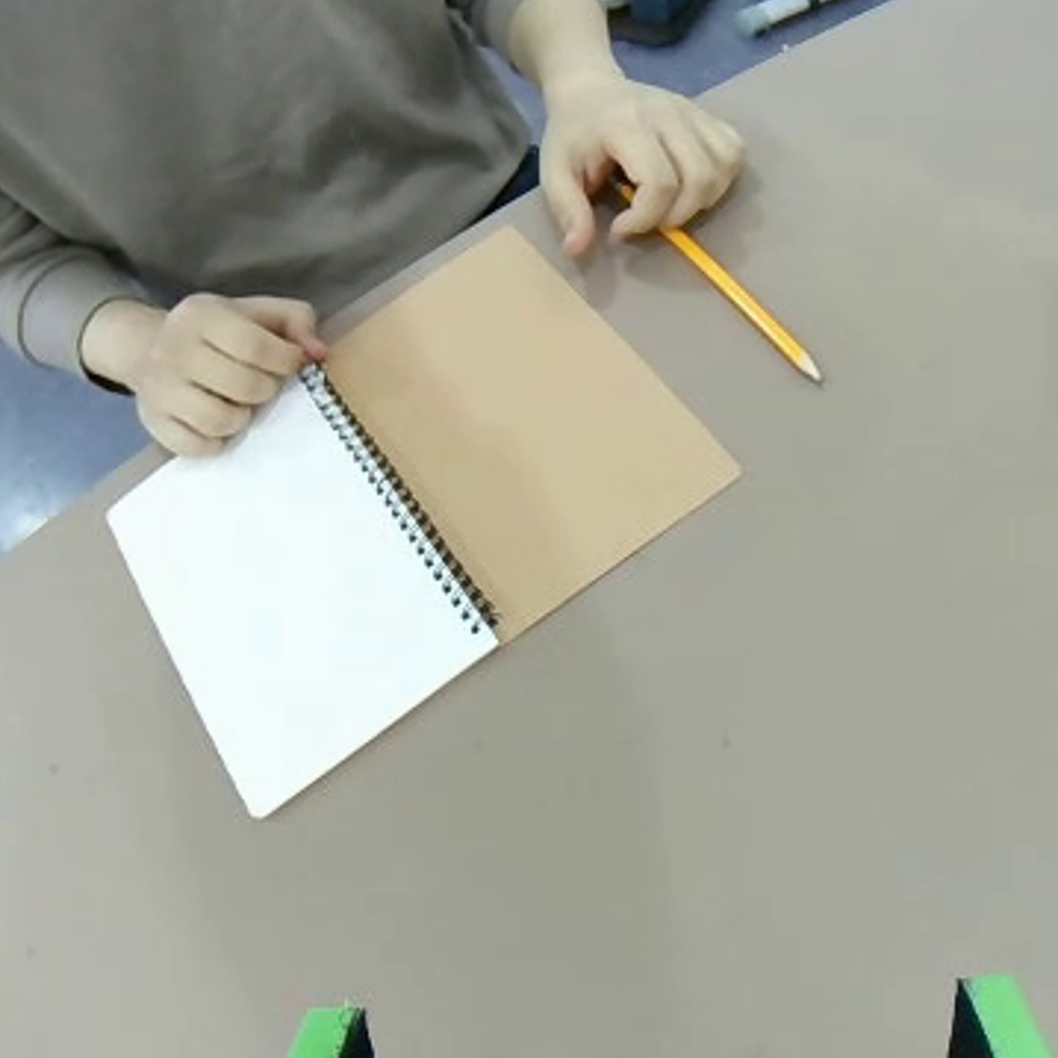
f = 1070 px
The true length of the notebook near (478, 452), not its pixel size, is 276 mm.
